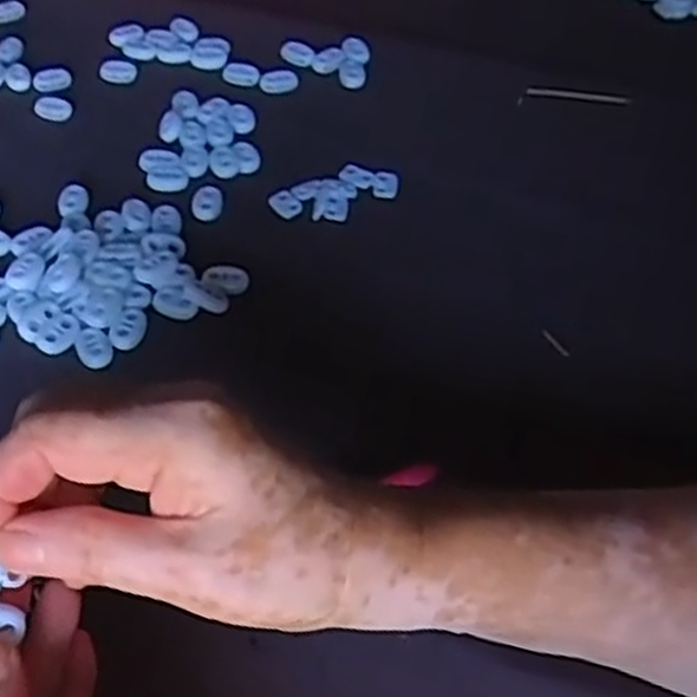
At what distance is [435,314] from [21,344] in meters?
0.193

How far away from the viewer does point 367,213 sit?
49.0 centimetres

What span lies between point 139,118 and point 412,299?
7.90 inches

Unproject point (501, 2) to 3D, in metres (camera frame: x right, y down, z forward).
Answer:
(0.094, -0.216, 0.599)

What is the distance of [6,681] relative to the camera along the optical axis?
0.765 feet

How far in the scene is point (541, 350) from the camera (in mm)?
424

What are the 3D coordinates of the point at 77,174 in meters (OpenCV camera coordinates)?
(-0.147, -0.094, 0.487)

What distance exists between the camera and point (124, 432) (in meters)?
0.234

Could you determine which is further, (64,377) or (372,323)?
(372,323)

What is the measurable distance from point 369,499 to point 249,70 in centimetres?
36.7

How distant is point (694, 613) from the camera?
0.289 meters

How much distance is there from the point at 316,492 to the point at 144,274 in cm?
21.1

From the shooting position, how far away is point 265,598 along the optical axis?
9.60 inches

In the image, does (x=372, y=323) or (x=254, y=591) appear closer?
(x=254, y=591)

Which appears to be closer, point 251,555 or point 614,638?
point 251,555

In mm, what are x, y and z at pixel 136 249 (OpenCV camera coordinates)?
(-103, -48, 438)

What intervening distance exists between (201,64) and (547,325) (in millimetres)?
281

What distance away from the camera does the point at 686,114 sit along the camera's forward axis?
56.4 centimetres

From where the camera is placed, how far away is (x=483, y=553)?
0.273 meters

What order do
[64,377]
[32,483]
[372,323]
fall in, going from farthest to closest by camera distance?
[372,323] > [64,377] > [32,483]

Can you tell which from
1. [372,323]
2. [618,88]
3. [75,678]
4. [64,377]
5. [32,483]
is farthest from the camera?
[618,88]

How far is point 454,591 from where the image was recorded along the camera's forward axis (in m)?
0.269

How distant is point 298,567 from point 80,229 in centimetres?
26.8
